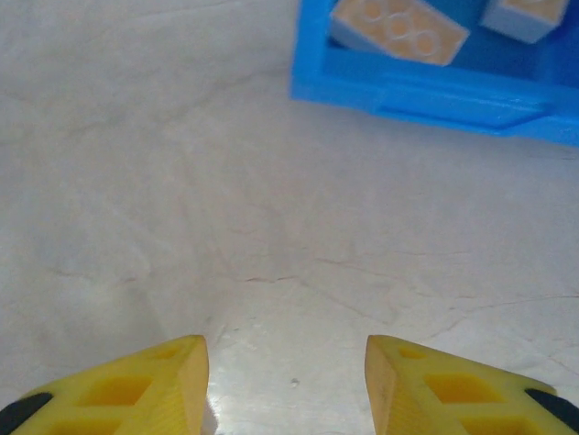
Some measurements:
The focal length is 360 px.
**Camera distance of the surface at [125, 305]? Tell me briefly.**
20.2 cm or so.

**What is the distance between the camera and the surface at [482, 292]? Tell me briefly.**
Estimated at 20.8 cm.

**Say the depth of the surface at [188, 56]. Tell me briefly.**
Roughly 20.4 cm from the viewpoint.

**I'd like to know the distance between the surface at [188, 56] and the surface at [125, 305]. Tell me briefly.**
Approximately 14.7 cm.

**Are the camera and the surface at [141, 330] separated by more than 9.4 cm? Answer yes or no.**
yes

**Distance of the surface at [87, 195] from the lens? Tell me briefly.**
I'd estimate 20.2 cm.

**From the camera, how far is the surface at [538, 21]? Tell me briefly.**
About 18.5 cm from the camera.

